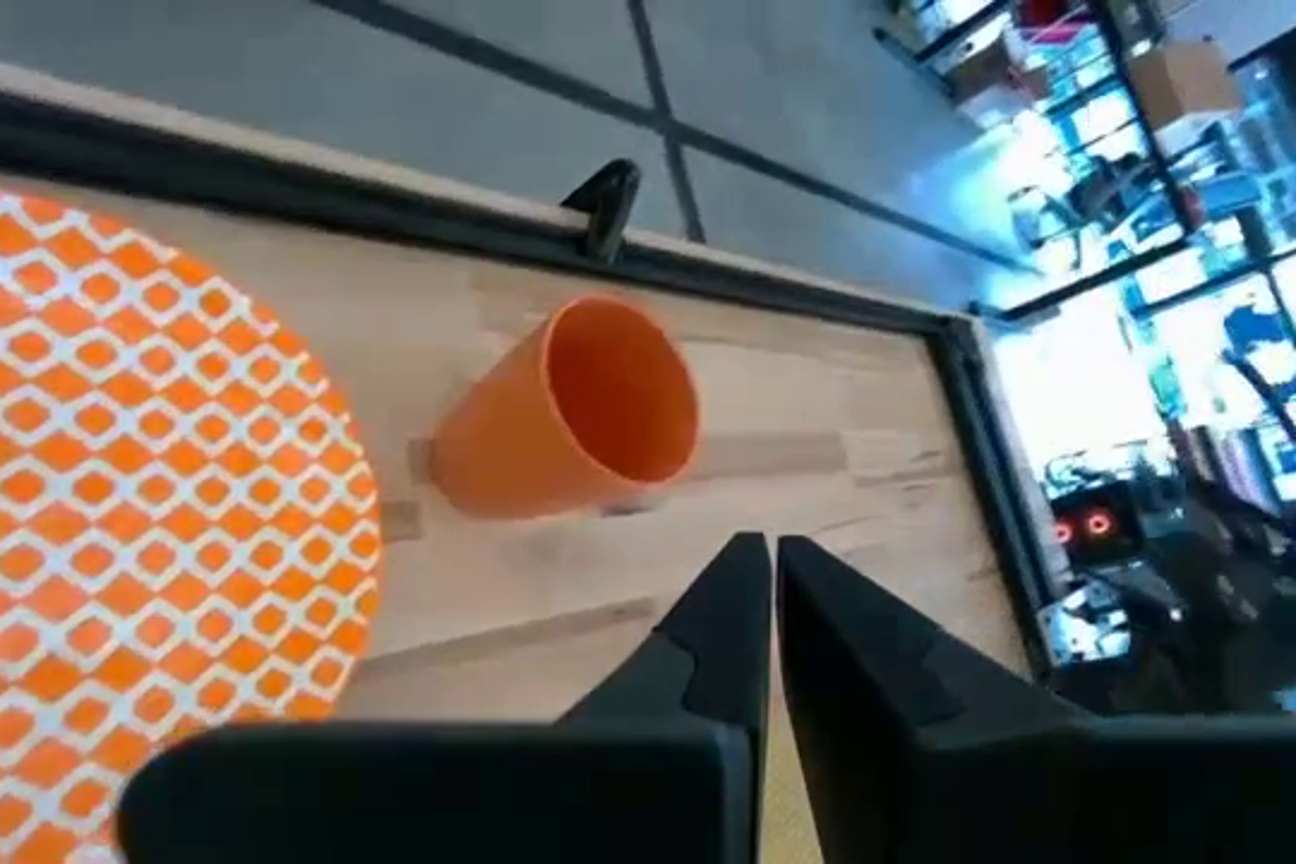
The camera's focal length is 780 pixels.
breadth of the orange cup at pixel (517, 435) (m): 0.07
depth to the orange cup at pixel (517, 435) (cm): 29
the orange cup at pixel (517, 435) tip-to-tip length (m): 0.11
